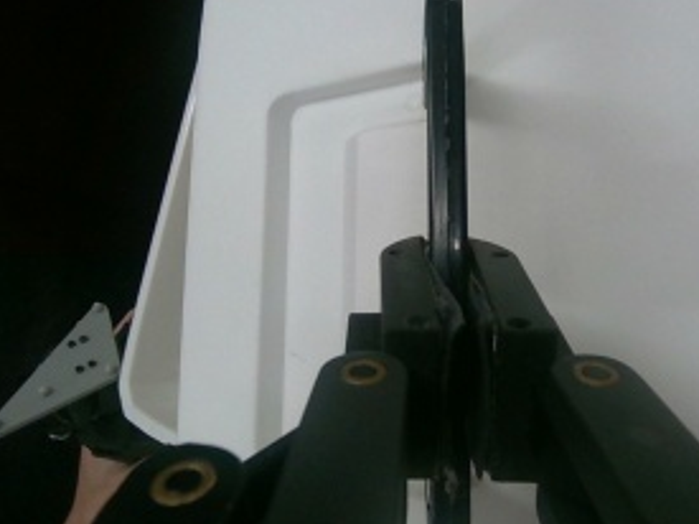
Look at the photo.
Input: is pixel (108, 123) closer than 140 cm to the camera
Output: Yep
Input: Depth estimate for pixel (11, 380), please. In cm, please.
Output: 107.5 cm
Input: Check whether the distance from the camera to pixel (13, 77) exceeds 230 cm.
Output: Nope
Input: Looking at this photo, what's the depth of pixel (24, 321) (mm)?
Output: 1080 mm
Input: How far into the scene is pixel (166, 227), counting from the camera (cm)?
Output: 31.0 cm
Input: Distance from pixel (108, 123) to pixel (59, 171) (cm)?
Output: 12.8 cm
